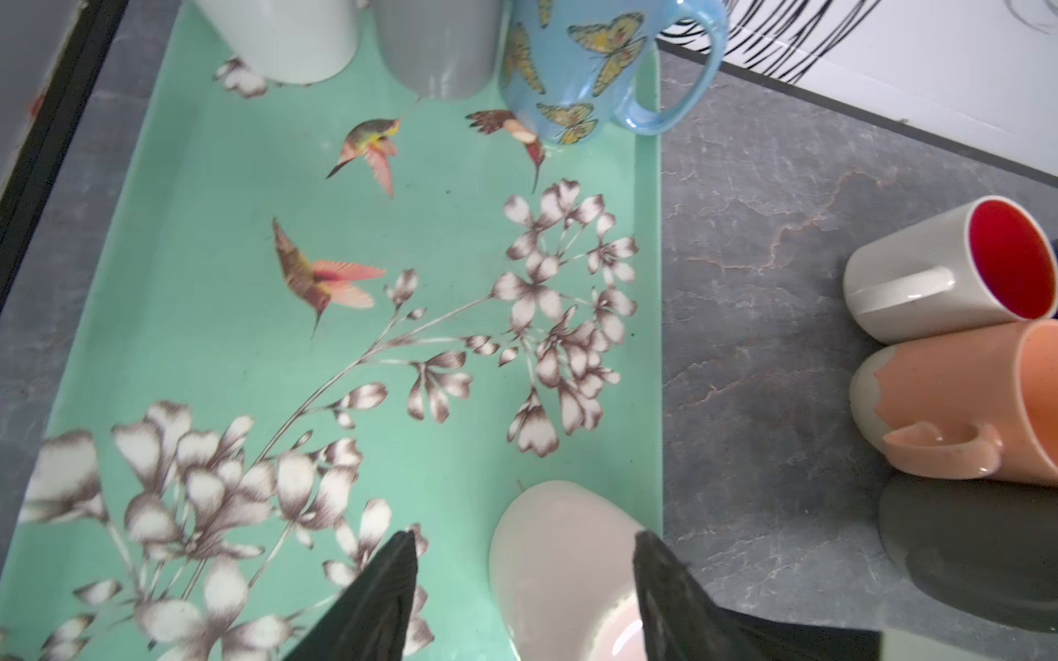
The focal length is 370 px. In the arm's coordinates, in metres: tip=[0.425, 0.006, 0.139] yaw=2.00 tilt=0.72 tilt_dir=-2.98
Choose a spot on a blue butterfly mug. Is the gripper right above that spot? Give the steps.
Blue butterfly mug: pixel (575, 49)
Spot straight below the gripper: (472, 480)
Error right in the picture ≈ 0.042 m
Error up in the picture ≈ 0.215 m
Picture right, in the arm's axes = (cos(yaw), sin(yaw)) = (cos(2.00), sin(2.00)) = (-0.416, 0.909)
Picture up, in the arm's axes = (-sin(yaw), cos(yaw)) = (-0.909, -0.416)
Move = error right × picture right + error up × picture up = 0.042 × (-0.416, 0.909) + 0.215 × (-0.909, -0.416) = (-0.213, -0.051) m
Goal = tip + move = (0.425, 0.006) + (-0.213, -0.051) = (0.212, -0.045) m
Distance to move = √((-0.213)² + (-0.051)²) = 0.219 m
Lined up (within 0.02 m)? 0.219 ≥ 0.02, so no
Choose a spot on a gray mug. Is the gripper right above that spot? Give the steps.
Gray mug: pixel (438, 37)
Spot straight below the gripper: (472, 480)
Error right in the picture ≈ -0.031 m
Error up in the picture ≈ 0.236 m
Picture right, in the arm's axes = (cos(yaw), sin(yaw)) = (cos(2.00), sin(2.00)) = (-0.416, 0.909)
Picture up, in the arm's axes = (-sin(yaw), cos(yaw)) = (-0.909, -0.416)
Move = error right × picture right + error up × picture up = -0.031 × (-0.416, 0.909) + 0.236 × (-0.909, -0.416) = (-0.202, -0.126) m
Goal = tip + move = (0.425, 0.006) + (-0.202, -0.126) = (0.223, -0.120) m
Distance to move = √((-0.202)² + (-0.126)²) = 0.238 m
Lined up (within 0.02 m)? 0.238 ≥ 0.02, so no
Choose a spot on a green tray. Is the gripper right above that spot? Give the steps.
Green tray: pixel (196, 334)
Spot straight below the gripper: (472, 480)
Error right in the picture ≈ -0.148 m
Error up in the picture ≈ 0.073 m
Picture right, in the arm's axes = (cos(yaw), sin(yaw)) = (cos(2.00), sin(2.00)) = (-0.416, 0.909)
Picture up, in the arm's axes = (-sin(yaw), cos(yaw)) = (-0.909, -0.416)
Move = error right × picture right + error up × picture up = -0.148 × (-0.416, 0.909) + 0.073 × (-0.909, -0.416) = (-0.005, -0.165) m
Goal = tip + move = (0.425, 0.006) + (-0.005, -0.165) = (0.420, -0.159) m
Distance to move = √((-0.005)² + (-0.165)²) = 0.165 m
Lined up (within 0.02 m)? 0.165 ≥ 0.02, so no
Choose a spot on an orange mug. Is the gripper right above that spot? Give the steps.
Orange mug: pixel (953, 400)
Spot straight below the gripper: (472, 480)
Error right in the picture ≈ 0.281 m
Error up in the picture ≈ 0.042 m
Picture right, in the arm's axes = (cos(yaw), sin(yaw)) = (cos(2.00), sin(2.00)) = (-0.416, 0.909)
Picture up, in the arm's axes = (-sin(yaw), cos(yaw)) = (-0.909, -0.416)
Move = error right × picture right + error up × picture up = 0.281 × (-0.416, 0.909) + 0.042 × (-0.909, -0.416) = (-0.155, 0.238) m
Goal = tip + move = (0.425, 0.006) + (-0.155, 0.238) = (0.270, 0.244) m
Distance to move = √((-0.155)² + 0.238²) = 0.284 m
Lined up (within 0.02 m)? 0.284 ≥ 0.02, so no
